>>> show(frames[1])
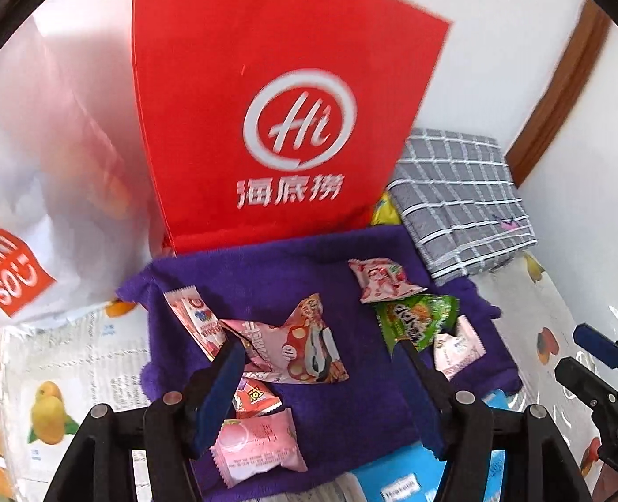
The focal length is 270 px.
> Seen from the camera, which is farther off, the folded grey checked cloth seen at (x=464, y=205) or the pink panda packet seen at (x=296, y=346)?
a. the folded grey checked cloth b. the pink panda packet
a
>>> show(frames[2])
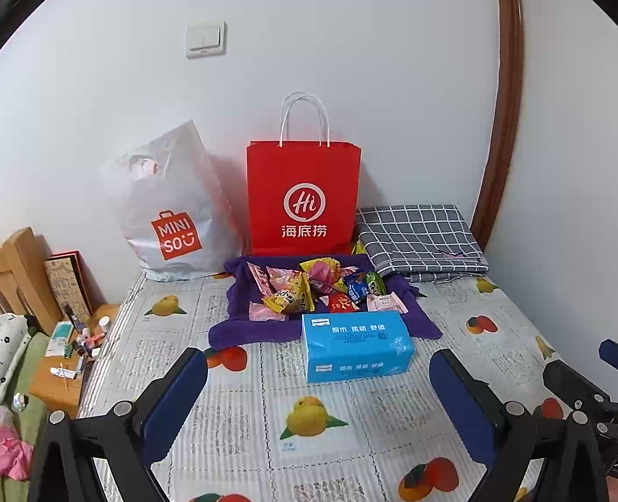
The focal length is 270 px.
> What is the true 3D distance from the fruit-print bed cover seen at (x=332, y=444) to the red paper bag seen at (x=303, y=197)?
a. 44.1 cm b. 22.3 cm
a
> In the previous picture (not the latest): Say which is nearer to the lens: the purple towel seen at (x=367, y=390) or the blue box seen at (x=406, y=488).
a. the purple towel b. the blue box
b
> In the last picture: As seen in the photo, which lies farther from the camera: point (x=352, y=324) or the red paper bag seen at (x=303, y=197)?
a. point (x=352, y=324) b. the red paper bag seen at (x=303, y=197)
b
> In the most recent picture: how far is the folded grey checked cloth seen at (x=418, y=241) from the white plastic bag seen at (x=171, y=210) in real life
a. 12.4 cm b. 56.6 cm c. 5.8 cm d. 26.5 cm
b
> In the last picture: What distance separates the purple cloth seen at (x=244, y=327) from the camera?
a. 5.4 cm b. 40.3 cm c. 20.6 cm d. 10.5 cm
b
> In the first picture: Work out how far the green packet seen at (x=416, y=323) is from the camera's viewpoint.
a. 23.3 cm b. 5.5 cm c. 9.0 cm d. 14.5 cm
a
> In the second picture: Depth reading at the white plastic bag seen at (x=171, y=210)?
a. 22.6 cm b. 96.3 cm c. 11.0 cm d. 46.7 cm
d
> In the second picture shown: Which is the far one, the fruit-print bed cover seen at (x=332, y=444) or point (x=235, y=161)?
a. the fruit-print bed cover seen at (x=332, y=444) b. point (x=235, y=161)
b
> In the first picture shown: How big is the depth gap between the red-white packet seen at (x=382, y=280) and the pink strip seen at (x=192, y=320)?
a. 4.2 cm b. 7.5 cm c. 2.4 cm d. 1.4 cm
b
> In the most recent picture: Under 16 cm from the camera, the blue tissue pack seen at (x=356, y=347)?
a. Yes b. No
b
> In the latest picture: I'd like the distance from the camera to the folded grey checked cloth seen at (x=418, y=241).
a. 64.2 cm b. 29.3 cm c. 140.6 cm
a
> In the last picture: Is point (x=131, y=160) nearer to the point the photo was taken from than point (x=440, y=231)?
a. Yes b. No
a
